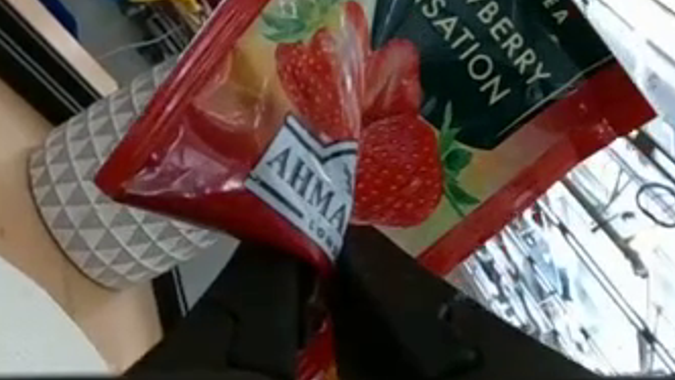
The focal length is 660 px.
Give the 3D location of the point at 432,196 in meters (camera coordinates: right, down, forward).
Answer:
(0.016, 0.001, 0.116)

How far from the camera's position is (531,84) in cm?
12.0

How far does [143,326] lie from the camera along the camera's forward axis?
0.472m

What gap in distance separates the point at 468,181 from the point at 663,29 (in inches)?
166.41

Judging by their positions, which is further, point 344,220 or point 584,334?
point 584,334

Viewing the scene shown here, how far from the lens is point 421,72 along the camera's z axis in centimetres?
11.6

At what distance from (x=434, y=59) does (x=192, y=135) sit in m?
0.049

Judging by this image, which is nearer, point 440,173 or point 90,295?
point 440,173

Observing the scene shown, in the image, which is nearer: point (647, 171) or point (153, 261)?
point (153, 261)

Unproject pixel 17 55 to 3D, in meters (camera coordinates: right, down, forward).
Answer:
(-0.233, -0.097, 0.444)

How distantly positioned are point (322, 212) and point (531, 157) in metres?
0.046

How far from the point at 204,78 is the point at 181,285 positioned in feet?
1.512

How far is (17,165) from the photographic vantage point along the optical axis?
410mm

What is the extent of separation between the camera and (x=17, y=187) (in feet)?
1.302

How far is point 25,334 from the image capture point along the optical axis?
0.328m

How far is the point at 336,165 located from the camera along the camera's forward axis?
0.323 ft

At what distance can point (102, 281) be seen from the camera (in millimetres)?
431

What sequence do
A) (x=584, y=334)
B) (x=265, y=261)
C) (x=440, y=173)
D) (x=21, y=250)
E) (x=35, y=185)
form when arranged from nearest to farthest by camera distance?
(x=265, y=261), (x=440, y=173), (x=21, y=250), (x=35, y=185), (x=584, y=334)

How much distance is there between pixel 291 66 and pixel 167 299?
1.474 ft

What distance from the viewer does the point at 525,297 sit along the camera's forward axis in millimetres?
5105

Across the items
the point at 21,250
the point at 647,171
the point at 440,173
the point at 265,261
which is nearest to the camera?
the point at 265,261

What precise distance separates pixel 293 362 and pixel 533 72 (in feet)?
0.256

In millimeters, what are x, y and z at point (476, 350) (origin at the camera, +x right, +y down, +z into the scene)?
(13, 15, 66)
